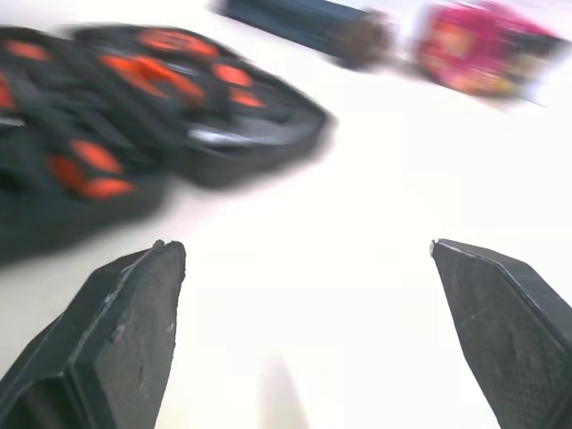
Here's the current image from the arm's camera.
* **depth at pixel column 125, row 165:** 19.6 centimeters
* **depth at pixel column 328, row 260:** 21.0 centimeters
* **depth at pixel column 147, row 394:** 6.8 centimeters
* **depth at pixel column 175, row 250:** 9.7 centimeters
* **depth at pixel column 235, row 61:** 32.5 centimeters
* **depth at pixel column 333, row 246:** 22.1 centimeters
